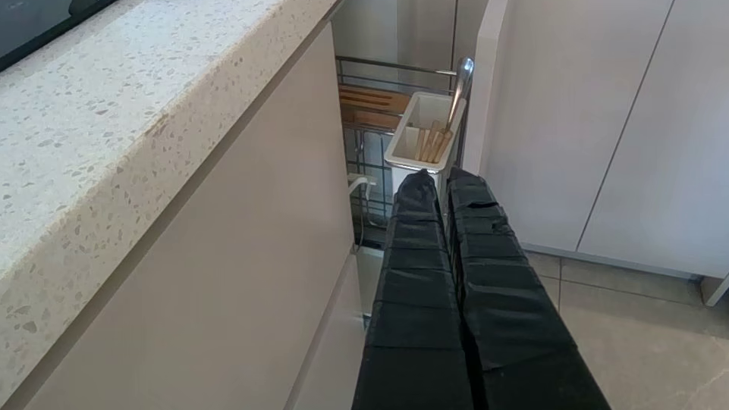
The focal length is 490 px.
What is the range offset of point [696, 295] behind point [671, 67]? ~332mm
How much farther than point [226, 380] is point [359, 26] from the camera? ~405mm
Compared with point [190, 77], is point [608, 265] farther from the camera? yes
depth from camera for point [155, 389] ~273mm
